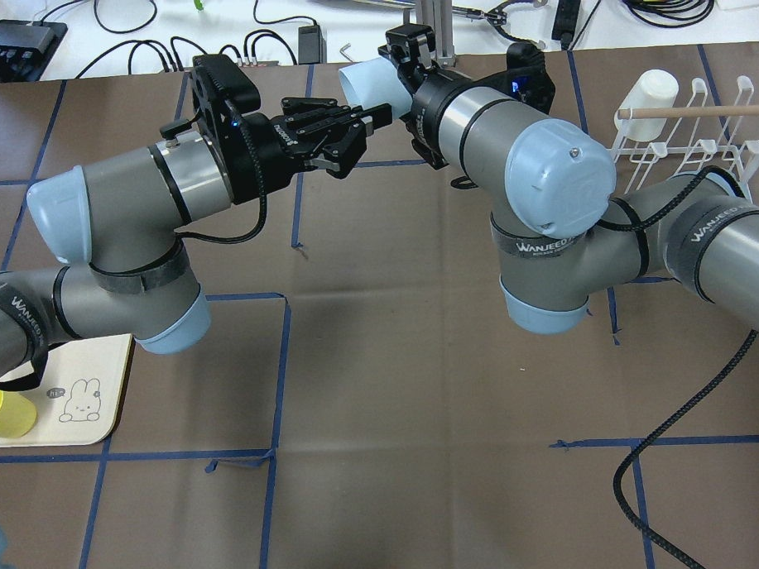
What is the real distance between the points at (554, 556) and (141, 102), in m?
1.044
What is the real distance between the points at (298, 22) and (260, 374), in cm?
81.8
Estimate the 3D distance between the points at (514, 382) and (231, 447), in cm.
40.6
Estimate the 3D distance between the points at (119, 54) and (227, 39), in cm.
23.2
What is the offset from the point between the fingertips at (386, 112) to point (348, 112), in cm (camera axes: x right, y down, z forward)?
-3.7, 0.7, -2.0
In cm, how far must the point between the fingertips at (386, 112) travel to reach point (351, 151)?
8.4
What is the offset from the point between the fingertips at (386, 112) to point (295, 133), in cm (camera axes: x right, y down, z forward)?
-8.4, 3.6, -4.8
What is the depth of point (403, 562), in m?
0.733
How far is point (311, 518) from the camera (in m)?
0.760
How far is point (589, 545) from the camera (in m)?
0.728
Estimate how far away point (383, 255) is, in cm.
91.1
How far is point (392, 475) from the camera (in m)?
0.774
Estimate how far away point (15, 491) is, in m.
0.795
